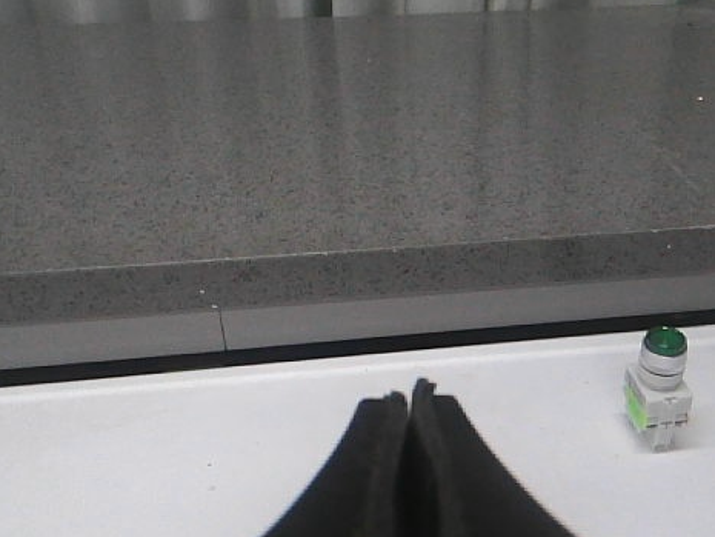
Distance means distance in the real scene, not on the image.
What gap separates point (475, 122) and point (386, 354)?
26.5cm

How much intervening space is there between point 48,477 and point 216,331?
0.145 m

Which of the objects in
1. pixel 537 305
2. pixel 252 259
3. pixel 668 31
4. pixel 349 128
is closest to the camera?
pixel 252 259

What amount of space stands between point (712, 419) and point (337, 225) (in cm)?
29.2

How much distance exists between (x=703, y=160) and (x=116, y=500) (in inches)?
20.32

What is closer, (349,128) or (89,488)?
(89,488)

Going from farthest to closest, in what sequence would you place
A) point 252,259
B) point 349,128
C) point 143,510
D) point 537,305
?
1. point 349,128
2. point 537,305
3. point 252,259
4. point 143,510

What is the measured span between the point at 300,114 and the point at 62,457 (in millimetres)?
393

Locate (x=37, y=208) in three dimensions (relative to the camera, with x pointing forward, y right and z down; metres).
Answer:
(0.595, -0.242, -0.046)

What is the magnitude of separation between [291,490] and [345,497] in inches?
15.72

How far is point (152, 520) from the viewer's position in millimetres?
455

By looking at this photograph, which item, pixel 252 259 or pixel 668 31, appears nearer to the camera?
pixel 252 259

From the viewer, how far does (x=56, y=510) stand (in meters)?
0.466

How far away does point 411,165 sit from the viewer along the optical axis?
64.0cm

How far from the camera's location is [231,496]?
1.535 feet

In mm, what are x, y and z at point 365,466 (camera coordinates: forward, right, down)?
(96, 1, 25)

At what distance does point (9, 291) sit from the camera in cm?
52.0

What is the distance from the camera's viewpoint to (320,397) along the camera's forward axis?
53.8cm

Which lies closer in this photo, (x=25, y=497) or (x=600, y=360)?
(x=25, y=497)

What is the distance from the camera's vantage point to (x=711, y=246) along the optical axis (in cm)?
53.5

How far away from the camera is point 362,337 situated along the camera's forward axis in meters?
0.581

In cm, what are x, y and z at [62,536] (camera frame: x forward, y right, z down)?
(44.9, -16.9, 15.4)

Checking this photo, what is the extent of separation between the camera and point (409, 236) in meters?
0.535
